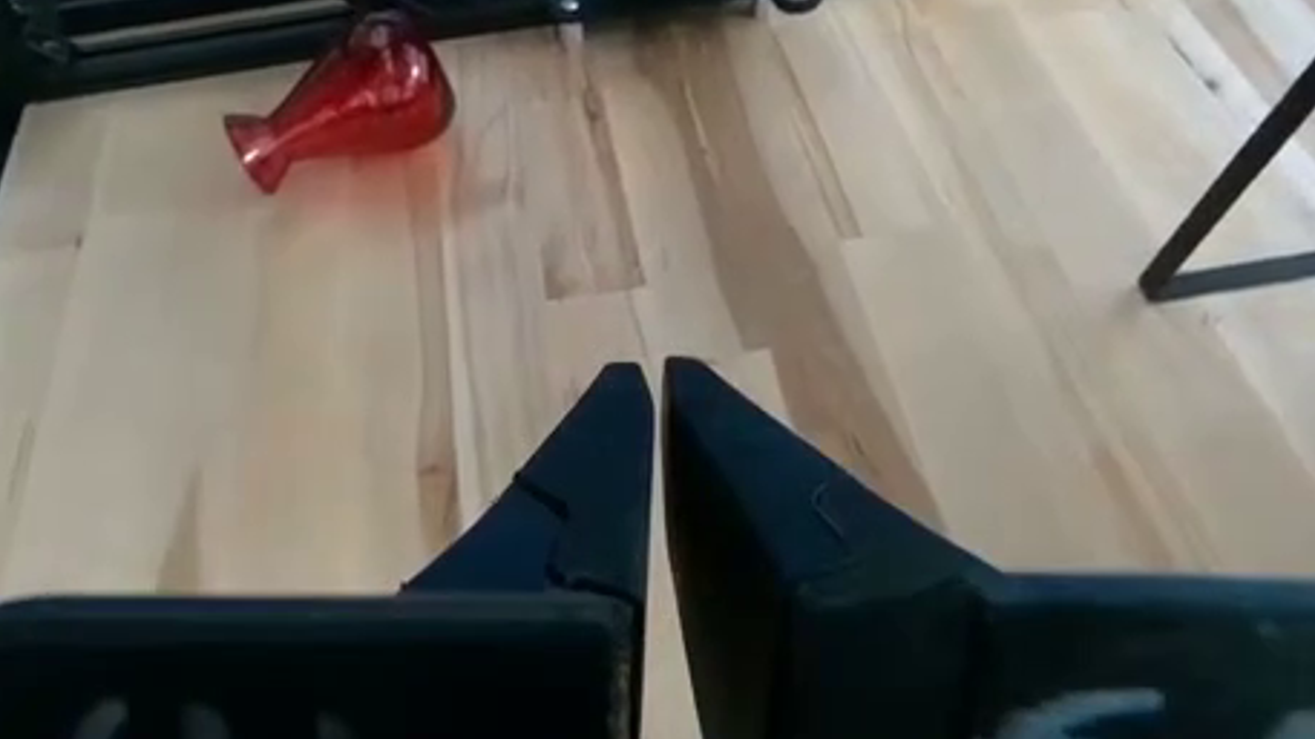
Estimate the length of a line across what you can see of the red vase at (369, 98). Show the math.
Real size ≈ 10.8 cm
Endpoints: (258, 181), (434, 51)
Size in pixels = sqrt((434 - 258)^2 + (181 - 51)^2) = 219 px
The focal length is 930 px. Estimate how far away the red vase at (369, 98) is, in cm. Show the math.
Distance = focal length * real size / size in pixels = 930 * 10.8 / 219 = 45.9 cm
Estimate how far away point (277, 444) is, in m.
0.380
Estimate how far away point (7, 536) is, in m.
0.364
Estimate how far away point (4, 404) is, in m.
0.402
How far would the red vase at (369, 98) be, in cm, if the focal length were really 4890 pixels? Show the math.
Distance = focal length * real size / size in pixels = 4890 * 10.8 / 219 = 241.2 cm
